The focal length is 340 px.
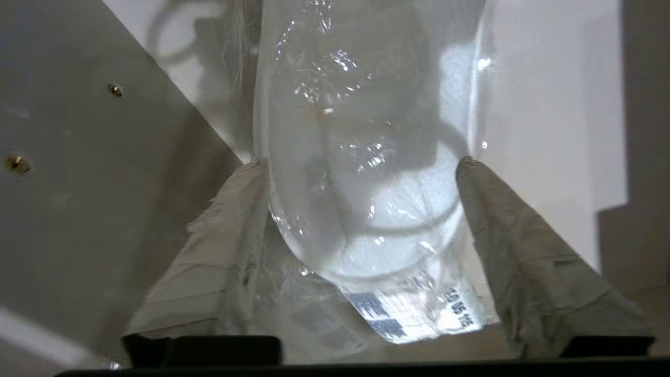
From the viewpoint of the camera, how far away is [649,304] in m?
0.32

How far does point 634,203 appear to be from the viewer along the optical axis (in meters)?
0.26

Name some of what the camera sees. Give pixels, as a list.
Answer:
- packet (413,314)
- slippers (366,130)

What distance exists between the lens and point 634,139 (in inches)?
9.01

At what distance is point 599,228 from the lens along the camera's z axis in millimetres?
281

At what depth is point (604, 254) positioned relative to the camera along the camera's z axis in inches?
11.71
